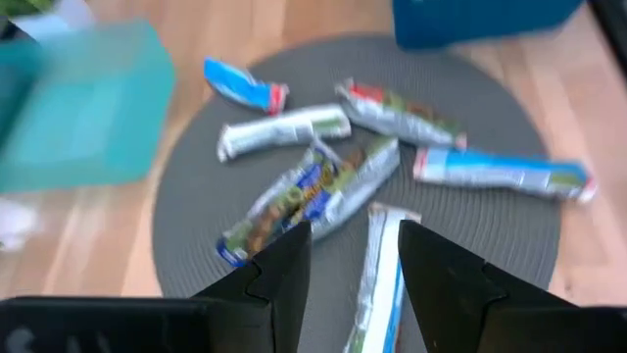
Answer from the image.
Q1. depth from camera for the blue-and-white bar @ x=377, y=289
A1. 23.0 cm

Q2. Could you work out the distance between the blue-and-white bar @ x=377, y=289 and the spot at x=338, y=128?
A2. 14.7 cm

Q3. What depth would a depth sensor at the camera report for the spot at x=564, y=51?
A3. 30.8 cm

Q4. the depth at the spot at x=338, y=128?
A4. 29.9 cm

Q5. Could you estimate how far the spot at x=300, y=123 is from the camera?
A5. 30.4 cm

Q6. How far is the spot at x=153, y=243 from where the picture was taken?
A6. 31.3 cm

